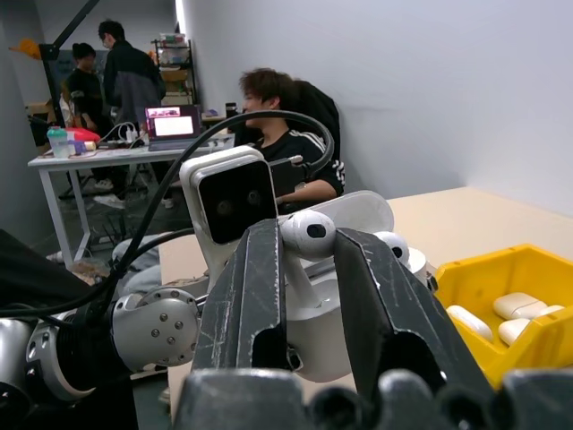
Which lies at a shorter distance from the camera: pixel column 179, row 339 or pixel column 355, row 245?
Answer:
Pixel column 355, row 245.
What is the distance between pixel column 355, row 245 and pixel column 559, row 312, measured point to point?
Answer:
32.1cm.
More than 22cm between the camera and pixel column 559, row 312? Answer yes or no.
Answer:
Yes.
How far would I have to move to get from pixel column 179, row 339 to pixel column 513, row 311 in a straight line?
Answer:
36.6cm.
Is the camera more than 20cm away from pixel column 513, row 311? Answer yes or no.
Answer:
Yes.
